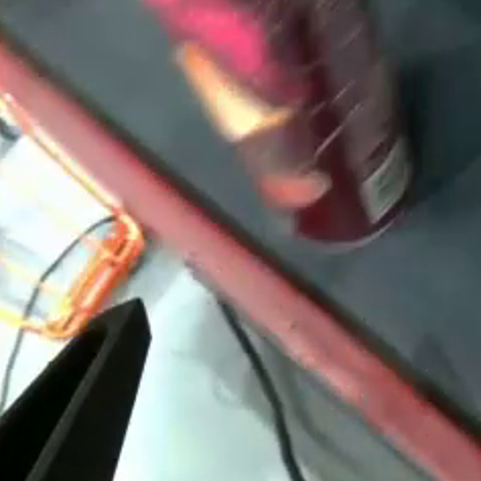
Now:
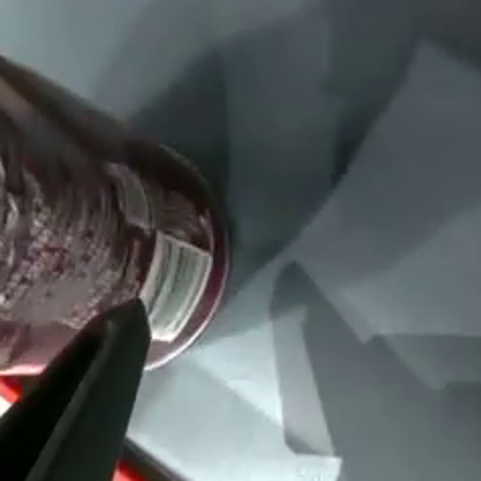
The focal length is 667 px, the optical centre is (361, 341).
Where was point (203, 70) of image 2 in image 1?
[402, 74]
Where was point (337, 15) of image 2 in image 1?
out of view
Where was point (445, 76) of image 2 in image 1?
out of view
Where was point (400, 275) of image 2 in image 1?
out of view
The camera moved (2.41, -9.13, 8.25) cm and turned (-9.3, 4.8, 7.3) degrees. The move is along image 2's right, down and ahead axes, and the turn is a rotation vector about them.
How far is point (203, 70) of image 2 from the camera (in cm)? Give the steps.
In image 1: (402, 74)
Lens distortion: small
Corrected for the turn = (402, 74) rotated by (9.3, -4.8, -7.3) degrees = (303, -61)
Parallax in y = -61 − 70 = -131 px
Pixels from centre = -61 − 341 = -402 px
Depth = (focal length × move down − pixels from centre × move ahead) ÷ parallax = (667 × (-9.13) − (-402) × 8.25) ÷ (-131) = (-6089.71 − (-3316.5)) ÷ (-131) = -2773.21 ÷ (-131) = 21.2 cm
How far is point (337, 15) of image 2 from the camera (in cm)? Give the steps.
In image 1: out of view, so can't triangulate
Depth ≈ 20.5 cm
